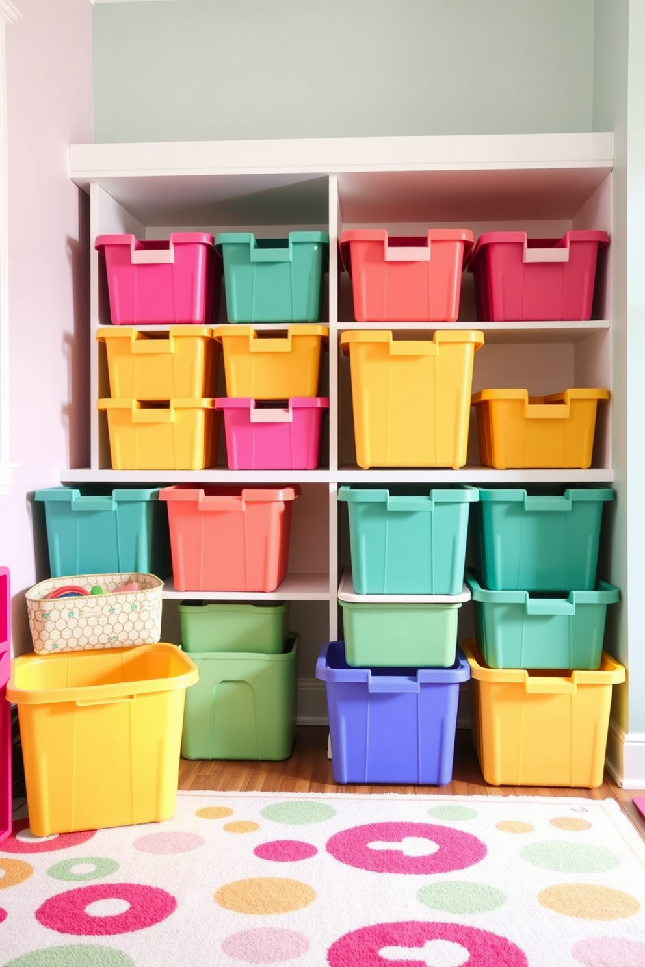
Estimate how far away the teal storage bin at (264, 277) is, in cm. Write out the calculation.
Endpoints: (215, 242), (328, 242)
Physical span ≈ 35.2 cm
Span in pixels = 328 - 215 = 113 px
Focal length ≈ 880 px
Distance from the camera = focal length × physical span / span in pixels = 880 × 35.2 / 113 = 274.1 cm
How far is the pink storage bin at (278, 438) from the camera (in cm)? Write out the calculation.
Endpoints: (215, 408), (328, 406)
Physical span ≈ 35.1 cm
Span in pixels = √((328 - 215)² + (408 - 406)²) = 113 px
Distance from the camera = focal length × physical span / span in pixels = 880 × 35.1 / 113 = 273.3 cm
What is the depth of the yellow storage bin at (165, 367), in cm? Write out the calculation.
Endpoints: (106, 360), (219, 359)
Physical span ≈ 34.9 cm
Span in pixels = √((219 - 106)² + (360 - 359)²) = 113 px
Distance from the camera = focal length × physical span / span in pixels = 880 × 34.9 / 113 = 271.8 cm
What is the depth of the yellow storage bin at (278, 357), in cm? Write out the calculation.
Endpoints: (213, 336), (328, 334)
Physical span ≈ 35.4 cm
Span in pixels = √((328 - 213)² + (336 - 334)²) = 115 px
Distance from the camera = focal length × physical span / span in pixels = 880 × 35.4 / 115 = 270.9 cm
